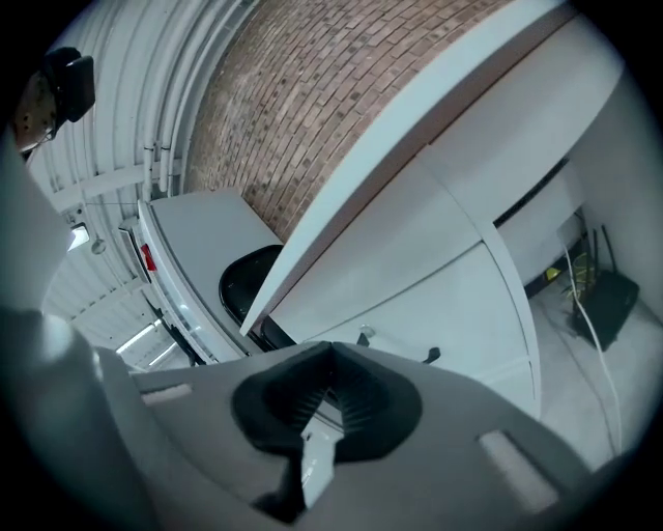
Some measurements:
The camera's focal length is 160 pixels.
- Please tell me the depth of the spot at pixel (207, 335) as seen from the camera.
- The depth is 47.1 centimetres.
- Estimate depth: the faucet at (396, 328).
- I can't see the faucet here.
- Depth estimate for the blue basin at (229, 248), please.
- I can't find the blue basin in this picture.
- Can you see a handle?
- yes
